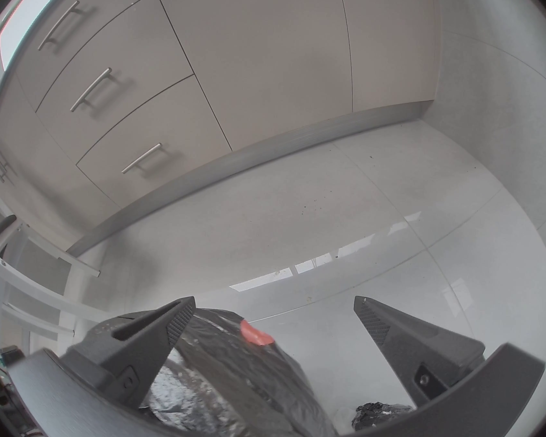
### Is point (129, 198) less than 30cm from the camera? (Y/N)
N

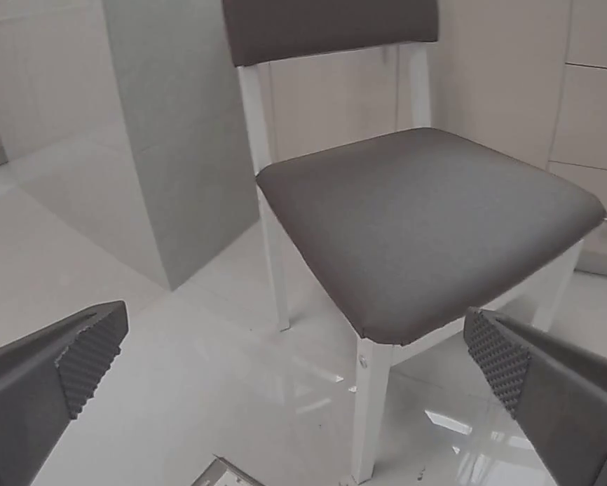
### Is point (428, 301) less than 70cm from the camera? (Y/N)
Y

